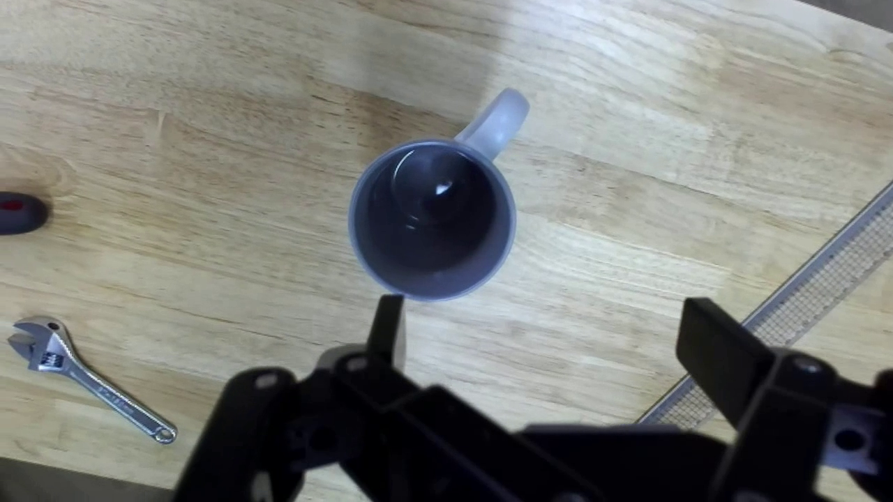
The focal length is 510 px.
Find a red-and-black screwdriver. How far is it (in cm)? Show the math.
Pixel: (21, 214)
Endpoints: (25, 194), (25, 232)
Size in pixels = 232 − 194 = 38 px
Physical size ≈ 2.7 cm
Depth = focal length × physical size ÷ size in pixels = 510 × 2.7 ÷ 38 = 36.2 cm
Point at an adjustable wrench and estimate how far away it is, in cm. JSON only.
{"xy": [104, 391], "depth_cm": 41.7}
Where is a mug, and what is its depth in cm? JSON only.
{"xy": [433, 261], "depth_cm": 32.1}
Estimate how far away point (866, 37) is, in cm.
35.8
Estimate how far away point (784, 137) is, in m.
0.377
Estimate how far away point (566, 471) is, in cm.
7.5
